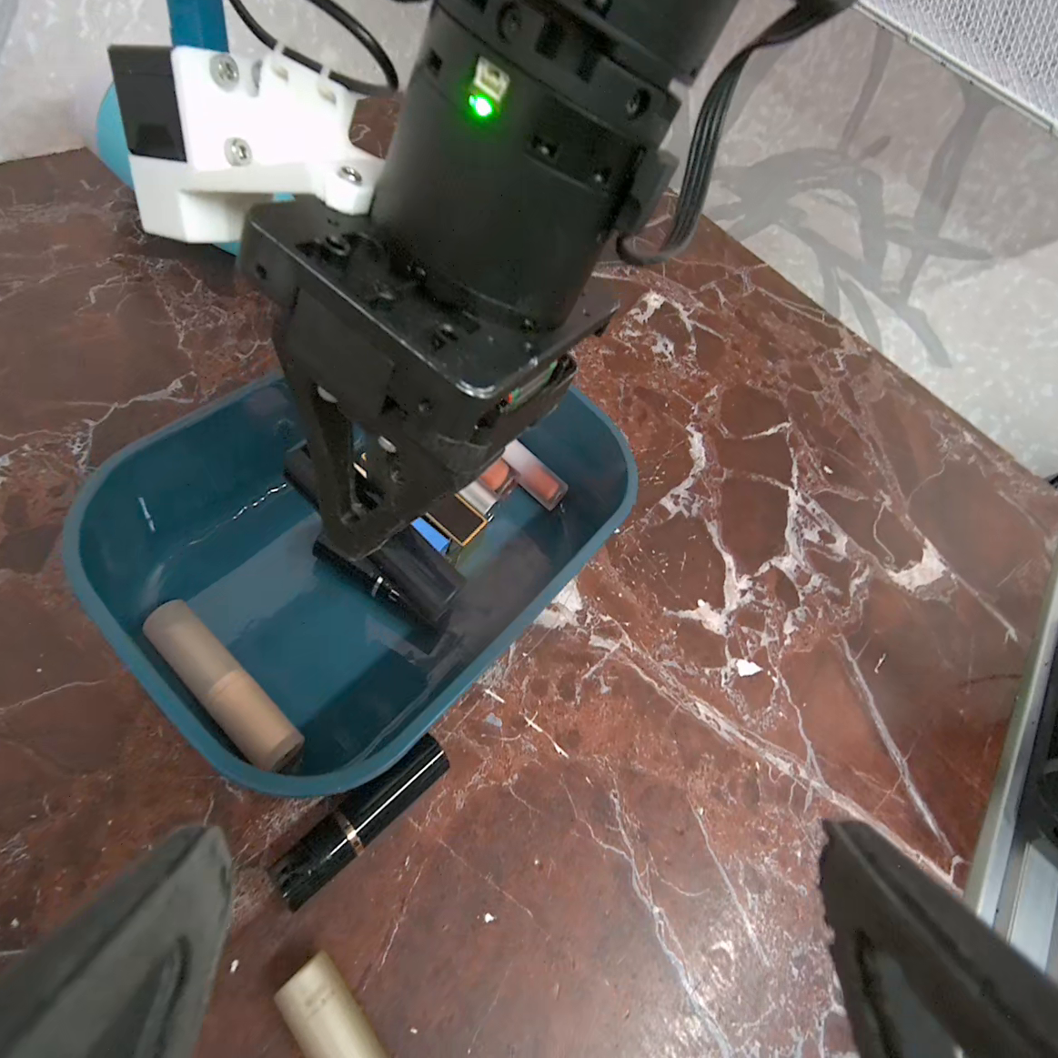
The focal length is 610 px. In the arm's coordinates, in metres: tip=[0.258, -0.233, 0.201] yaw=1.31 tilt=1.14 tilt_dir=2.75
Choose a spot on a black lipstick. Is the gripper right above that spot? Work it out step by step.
Black lipstick: at (359, 832)
Spot straight below the gripper: (384, 947)
Offset right in the picture ≈ -0.017 m
Offset up in the picture ≈ 0.035 m
Picture right, in the arm's axes = (cos(yaw), sin(yaw)) = (cos(1.31), sin(1.31)) = (0.258, 0.966)
Picture up, in the arm's axes = (-sin(yaw), cos(yaw)) = (-0.966, 0.258)
Move = offset right * picture right + offset up * picture up = -0.017 * (0.258, 0.966) + 0.035 * (-0.966, 0.258) = (-0.038, -0.007) m
New position = tip + move = (0.258, -0.233) + (-0.038, -0.007) = (0.220, -0.240) m
Distance to move = sqrt((-0.038)^2 + (-0.007)^2) = 0.039 m
Lined up (within 0.02 m)? 0.039 >= 0.02, so no
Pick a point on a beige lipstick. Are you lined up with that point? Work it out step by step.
Beige lipstick: at (326, 1005)
Spot straight below the gripper: (384, 947)
Offset right in the picture ≈ -0.020 m
Offset up in the picture ≈ -0.018 m
Picture right, in the arm's axes = (cos(yaw), sin(yaw)) = (cos(1.31), sin(1.31)) = (0.258, 0.966)
Picture up, in the arm's axes = (-sin(yaw), cos(yaw)) = (-0.966, 0.258)
Move = offset right * picture right + offset up * picture up = -0.020 * (0.258, 0.966) + (-0.018) * (-0.966, 0.258) = (0.012, -0.024) m
New position = tip + move = (0.258, -0.233) + (0.012, -0.024) = (0.270, -0.257) m
Distance to move = sqrt(0.012^2 + (-0.024)^2) = 0.027 m
Lined up (within 0.02 m)? 0.027 >= 0.02, so no
